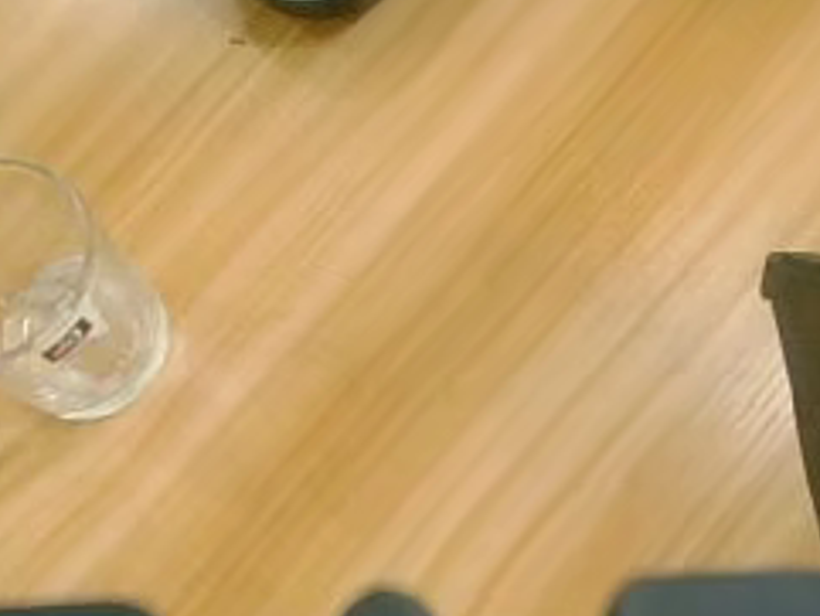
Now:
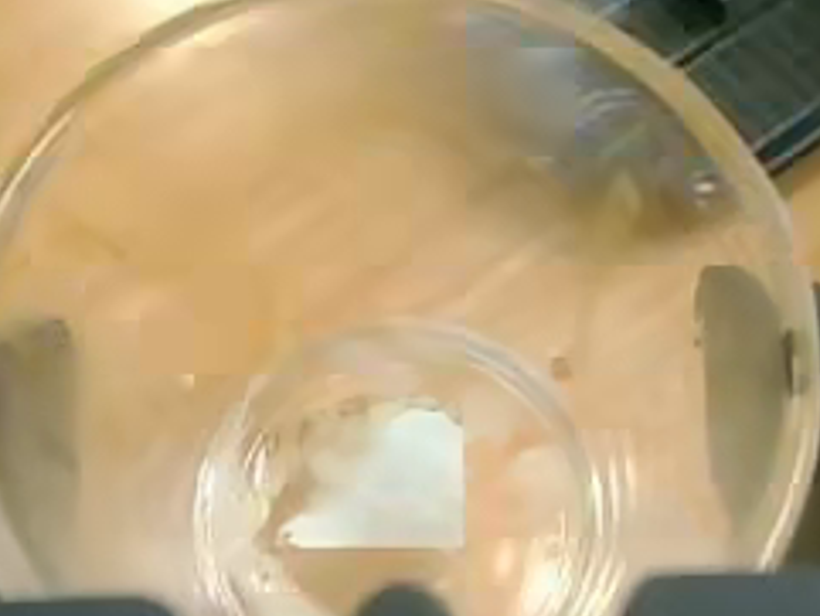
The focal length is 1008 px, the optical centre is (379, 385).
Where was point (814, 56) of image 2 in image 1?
out of view
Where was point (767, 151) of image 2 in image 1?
out of view
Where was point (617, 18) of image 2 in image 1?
out of view
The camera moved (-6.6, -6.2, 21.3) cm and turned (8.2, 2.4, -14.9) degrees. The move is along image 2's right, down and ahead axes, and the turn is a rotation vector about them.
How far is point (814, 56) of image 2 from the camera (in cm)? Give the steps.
Same point in image 1: out of view, so can't triangulate
Depth ≈ 21.8 cm
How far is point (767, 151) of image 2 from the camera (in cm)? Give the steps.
Same point in image 1: out of view, so can't triangulate
Depth ≈ 20.8 cm
